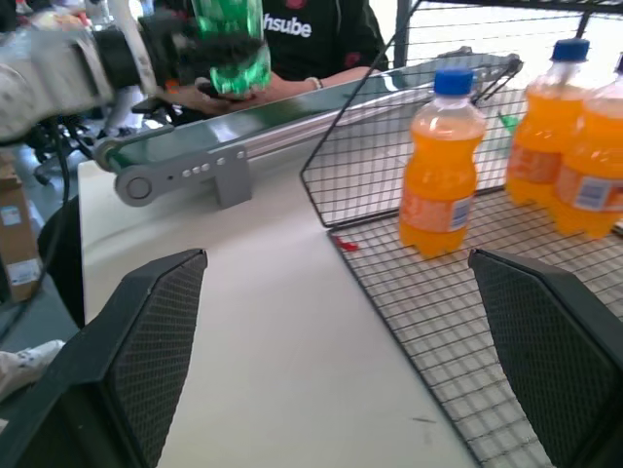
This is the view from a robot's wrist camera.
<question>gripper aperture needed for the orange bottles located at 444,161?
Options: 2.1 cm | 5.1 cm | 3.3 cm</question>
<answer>5.1 cm</answer>
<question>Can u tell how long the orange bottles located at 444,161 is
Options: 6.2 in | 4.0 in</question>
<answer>6.2 in</answer>
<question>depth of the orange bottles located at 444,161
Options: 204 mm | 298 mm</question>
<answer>298 mm</answer>
